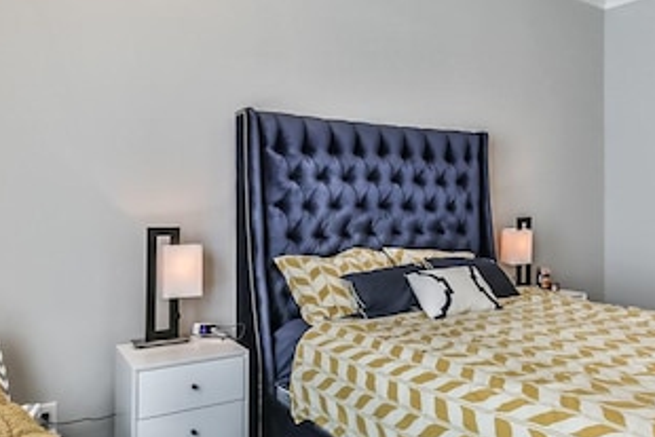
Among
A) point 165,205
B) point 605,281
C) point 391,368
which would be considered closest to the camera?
point 391,368

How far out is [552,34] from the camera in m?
4.34

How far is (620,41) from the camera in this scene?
4570 mm

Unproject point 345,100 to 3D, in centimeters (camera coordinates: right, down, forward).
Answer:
(11, -66, 344)

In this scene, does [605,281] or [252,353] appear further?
[605,281]

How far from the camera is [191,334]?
288 centimetres

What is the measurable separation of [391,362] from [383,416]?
7.4 inches

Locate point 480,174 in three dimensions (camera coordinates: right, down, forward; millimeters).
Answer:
(976, -280, 3774)

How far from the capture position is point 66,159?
268 cm

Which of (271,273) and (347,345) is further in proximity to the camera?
(271,273)

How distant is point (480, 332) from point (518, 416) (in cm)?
87

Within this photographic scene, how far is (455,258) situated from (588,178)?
1.96m

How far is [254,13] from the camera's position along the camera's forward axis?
3.13 m

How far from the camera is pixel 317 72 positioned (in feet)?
10.9

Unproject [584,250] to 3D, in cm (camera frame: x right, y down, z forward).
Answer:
(198, 24, 452)

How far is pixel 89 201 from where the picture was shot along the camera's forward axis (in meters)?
2.73

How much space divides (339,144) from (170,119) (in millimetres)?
863

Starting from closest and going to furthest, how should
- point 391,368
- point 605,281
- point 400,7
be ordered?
point 391,368 < point 400,7 < point 605,281

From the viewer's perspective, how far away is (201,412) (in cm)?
250

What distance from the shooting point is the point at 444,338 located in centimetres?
233

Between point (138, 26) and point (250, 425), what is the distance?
6.23 ft

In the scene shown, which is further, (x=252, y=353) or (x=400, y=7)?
(x=400, y=7)

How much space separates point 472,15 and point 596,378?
2.82 m
